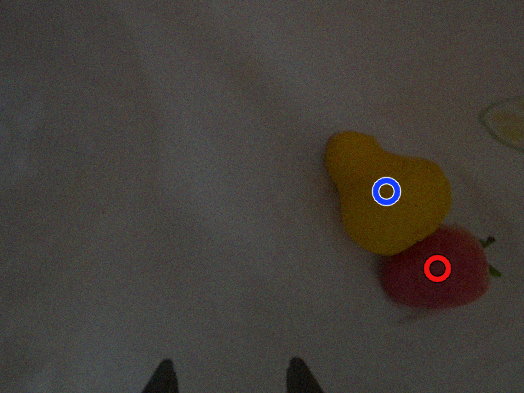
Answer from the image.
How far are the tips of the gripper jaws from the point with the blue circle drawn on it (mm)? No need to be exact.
138
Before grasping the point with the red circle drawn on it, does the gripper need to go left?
No
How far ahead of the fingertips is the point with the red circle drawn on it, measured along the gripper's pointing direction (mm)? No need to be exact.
94
